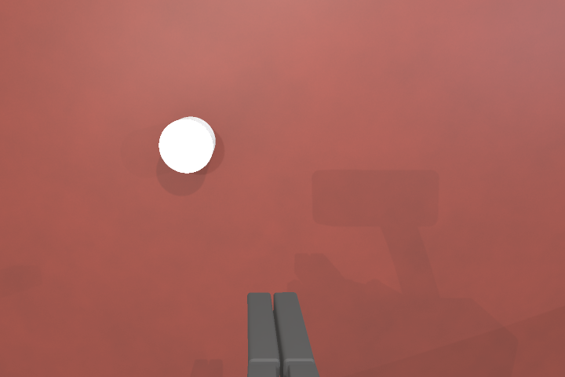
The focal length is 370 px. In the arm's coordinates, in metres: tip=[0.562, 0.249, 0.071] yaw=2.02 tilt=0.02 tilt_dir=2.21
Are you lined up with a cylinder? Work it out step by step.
Cylinder: at (187, 144)
Going straight down, the gripper lands at: (253, 202)
Gap right in the image ≈ -0.042 m
Gap up in the image ≈ 0.045 m
Image right, in the arm's axes = (cos(yaw), sin(yaw)) = (cos(2.02), sin(2.02)) = (-0.434, 0.901)
Image up, in the arm's axes = (-sin(yaw), cos(yaw)) = (-0.901, -0.434)
Move = gap right * image right + gap up * image up = -0.042 * (-0.434, 0.901) + 0.045 * (-0.901, -0.434) = (-0.022, -0.057) m
New position = tip + move = (0.562, 0.249) + (-0.022, -0.057) = (0.540, 0.192) m
Distance to move = sqrt((-0.022)^2 + (-0.057)^2) = 0.061 m
Lined up (within 0.02 m)? 0.061 >= 0.02, so no
